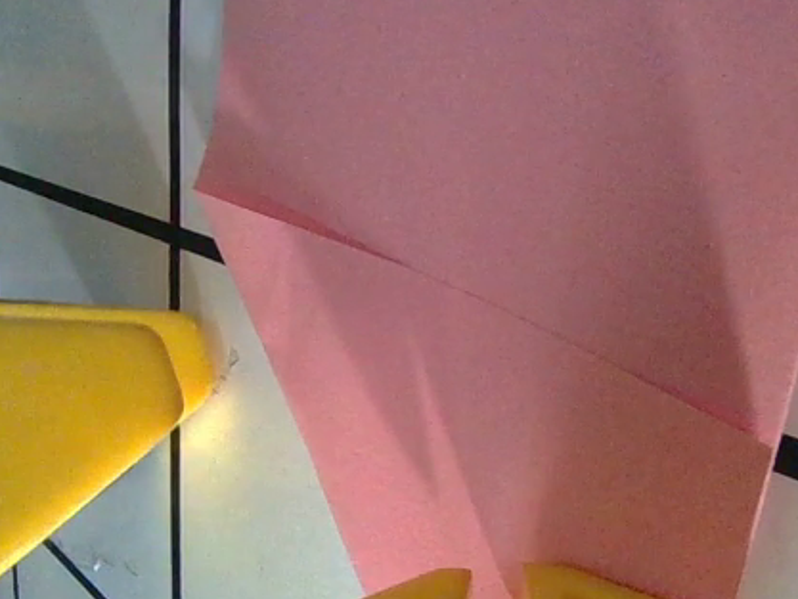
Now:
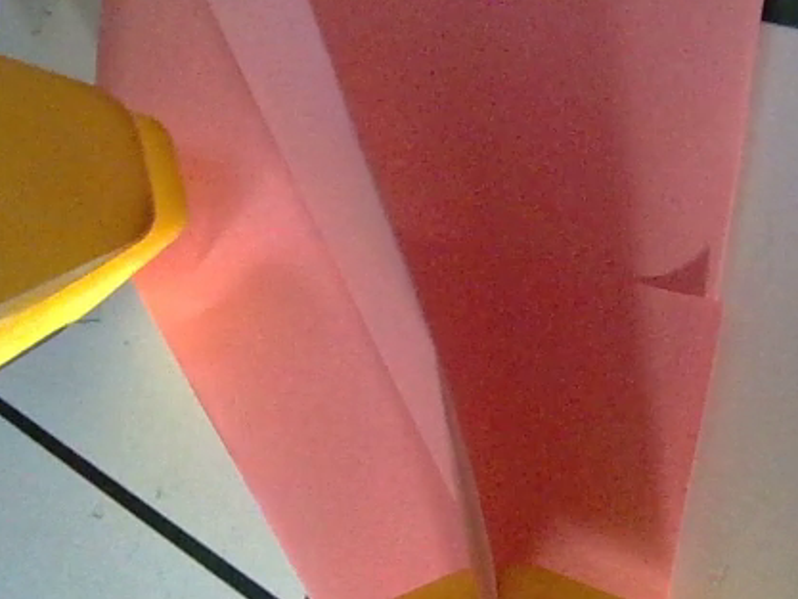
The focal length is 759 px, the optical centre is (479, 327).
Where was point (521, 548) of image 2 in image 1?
moved
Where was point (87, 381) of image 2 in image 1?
out of view
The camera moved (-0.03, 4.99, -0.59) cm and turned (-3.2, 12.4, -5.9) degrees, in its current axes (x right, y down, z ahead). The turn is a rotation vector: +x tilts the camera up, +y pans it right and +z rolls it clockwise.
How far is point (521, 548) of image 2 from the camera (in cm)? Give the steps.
In image 1: it moved, so can't triangulate
Depth by eye: about 9.4 cm
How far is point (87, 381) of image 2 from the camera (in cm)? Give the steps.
In image 1: out of view, so can't triangulate
Depth by eye: about 13.7 cm
